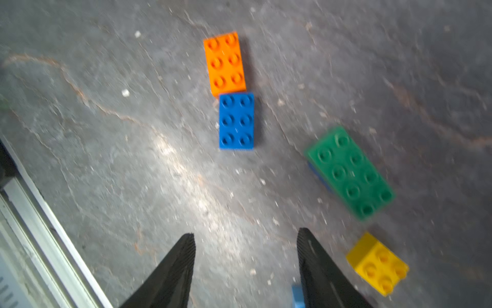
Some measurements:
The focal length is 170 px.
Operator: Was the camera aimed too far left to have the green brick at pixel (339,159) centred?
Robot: Yes
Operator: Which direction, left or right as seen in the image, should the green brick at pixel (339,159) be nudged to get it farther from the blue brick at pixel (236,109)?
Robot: Right
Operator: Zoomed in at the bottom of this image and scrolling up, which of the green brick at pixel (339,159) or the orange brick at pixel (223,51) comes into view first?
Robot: The green brick
